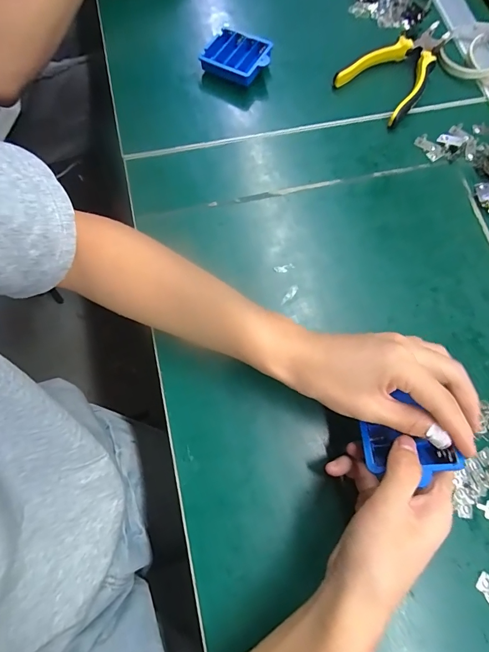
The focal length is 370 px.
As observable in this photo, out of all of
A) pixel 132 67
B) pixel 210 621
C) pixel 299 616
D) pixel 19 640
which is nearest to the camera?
pixel 299 616

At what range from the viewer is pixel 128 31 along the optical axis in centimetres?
47.8

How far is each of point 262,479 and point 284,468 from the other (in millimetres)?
22

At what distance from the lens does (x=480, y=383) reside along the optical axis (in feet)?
1.162

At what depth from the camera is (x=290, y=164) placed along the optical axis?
417 millimetres

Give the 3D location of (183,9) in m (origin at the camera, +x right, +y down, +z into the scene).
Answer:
(-0.081, -0.417, 0.483)

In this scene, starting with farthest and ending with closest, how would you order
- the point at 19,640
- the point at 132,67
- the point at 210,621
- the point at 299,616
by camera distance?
1. the point at 132,67
2. the point at 19,640
3. the point at 210,621
4. the point at 299,616

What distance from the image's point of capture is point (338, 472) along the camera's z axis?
292 millimetres

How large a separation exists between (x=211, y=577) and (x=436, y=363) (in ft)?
0.802

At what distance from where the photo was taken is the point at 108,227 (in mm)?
324

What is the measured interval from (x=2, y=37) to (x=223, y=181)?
302 millimetres

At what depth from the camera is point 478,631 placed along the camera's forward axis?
293 mm

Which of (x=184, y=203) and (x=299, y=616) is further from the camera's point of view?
(x=184, y=203)

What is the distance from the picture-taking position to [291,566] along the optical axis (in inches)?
11.61

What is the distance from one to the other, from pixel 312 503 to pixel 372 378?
0.448ft

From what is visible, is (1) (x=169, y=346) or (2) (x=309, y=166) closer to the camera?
(1) (x=169, y=346)

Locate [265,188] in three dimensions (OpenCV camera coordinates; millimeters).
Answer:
(24, -152, 404)

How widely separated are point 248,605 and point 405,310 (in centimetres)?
29.6

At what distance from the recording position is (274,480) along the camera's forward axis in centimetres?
32.3

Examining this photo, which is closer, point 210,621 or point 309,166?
point 210,621

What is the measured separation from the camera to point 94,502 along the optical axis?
0.387 metres

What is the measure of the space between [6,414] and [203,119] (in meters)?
0.369

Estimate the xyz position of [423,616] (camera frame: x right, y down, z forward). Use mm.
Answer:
(143, 231, 292)
